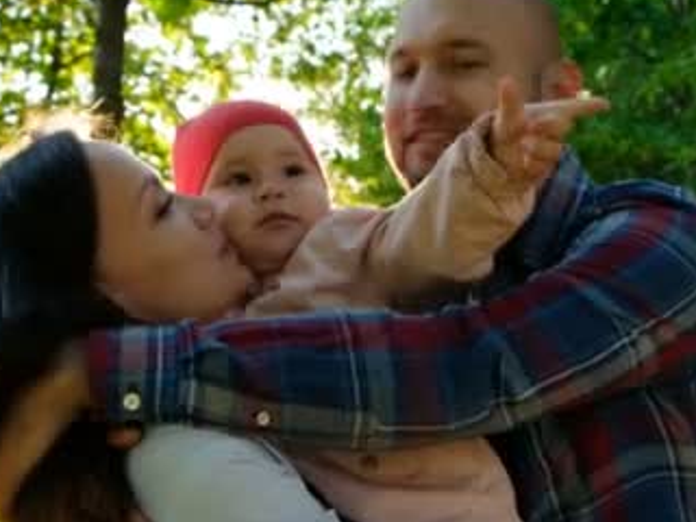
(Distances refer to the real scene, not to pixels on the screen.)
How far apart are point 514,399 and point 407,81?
0.65m

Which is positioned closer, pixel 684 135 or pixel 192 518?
pixel 192 518

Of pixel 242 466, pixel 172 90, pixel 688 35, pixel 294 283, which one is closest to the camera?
pixel 242 466

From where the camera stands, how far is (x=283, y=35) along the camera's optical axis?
8871mm

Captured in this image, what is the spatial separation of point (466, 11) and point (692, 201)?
417 mm

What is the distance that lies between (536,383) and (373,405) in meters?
0.20

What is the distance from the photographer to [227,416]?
68.3 inches

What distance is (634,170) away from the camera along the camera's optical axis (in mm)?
15128

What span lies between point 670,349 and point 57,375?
0.73 m

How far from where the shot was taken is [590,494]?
6.22 ft

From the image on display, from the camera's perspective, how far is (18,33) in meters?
9.60

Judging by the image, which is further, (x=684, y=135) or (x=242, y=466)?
(x=684, y=135)

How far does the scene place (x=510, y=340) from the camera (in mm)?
1821

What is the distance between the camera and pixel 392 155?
7.58 feet

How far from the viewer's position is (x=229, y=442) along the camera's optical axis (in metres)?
1.70

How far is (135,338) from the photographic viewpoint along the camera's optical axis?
70.3 inches

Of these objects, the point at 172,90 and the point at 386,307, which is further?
the point at 172,90

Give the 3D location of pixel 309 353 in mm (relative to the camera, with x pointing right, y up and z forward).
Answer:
(-43, -104, 1775)

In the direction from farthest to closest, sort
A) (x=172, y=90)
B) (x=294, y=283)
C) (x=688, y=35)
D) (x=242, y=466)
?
(x=688, y=35)
(x=172, y=90)
(x=294, y=283)
(x=242, y=466)

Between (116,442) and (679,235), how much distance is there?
0.76 meters

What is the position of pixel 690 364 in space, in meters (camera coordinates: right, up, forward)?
(0.43, -0.13, 1.97)

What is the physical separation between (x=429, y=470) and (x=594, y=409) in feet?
0.82

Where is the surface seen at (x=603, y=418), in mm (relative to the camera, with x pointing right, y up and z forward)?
(309, -191, 1921)
